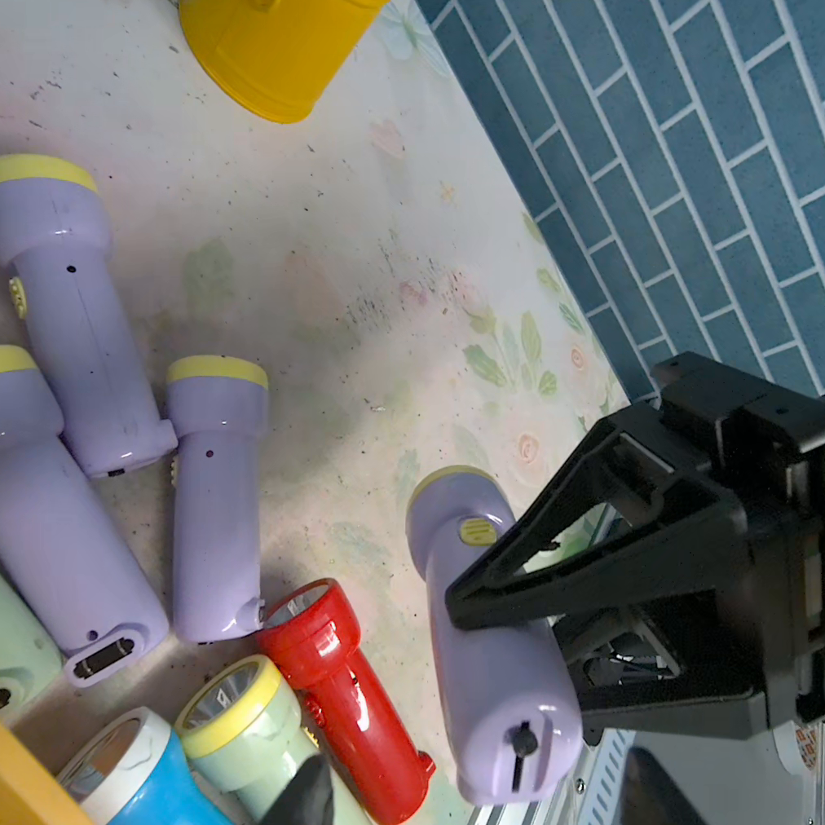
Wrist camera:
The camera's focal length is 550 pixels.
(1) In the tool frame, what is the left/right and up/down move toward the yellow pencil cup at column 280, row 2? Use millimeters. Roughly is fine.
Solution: 106 to the left, then 155 up
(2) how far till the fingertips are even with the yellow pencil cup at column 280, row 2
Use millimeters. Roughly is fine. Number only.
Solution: 303
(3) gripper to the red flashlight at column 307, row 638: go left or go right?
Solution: left
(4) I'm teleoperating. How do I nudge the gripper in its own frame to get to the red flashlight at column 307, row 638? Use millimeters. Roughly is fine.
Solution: 79 to the left, then 102 down, then 128 forward
